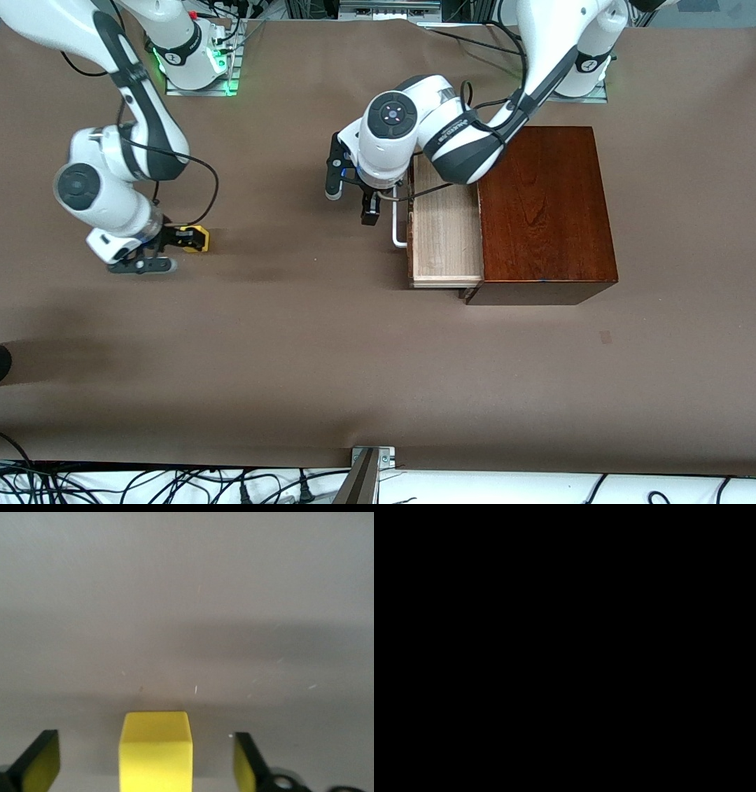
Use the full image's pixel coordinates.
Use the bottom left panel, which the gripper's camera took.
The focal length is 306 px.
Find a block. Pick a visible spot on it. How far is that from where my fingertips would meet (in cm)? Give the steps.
Where the fingertips would meet: at (149, 740), depth ≈ 16.4 cm
Block: at (156, 758), depth ≈ 19.8 cm
Ahead = object depth - fingertip depth = 19.8 - 16.4 = 3.4 cm
Right of the fingertips ≈ 0.2 cm
Down from the fingertips ≈ 2.4 cm
Distance = √(ahead² + right² + down²) = √(3.4² + 0.2² + 2.4²) = 4.2 cm
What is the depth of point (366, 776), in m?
0.255
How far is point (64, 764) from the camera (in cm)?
25.6
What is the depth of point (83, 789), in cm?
26.0
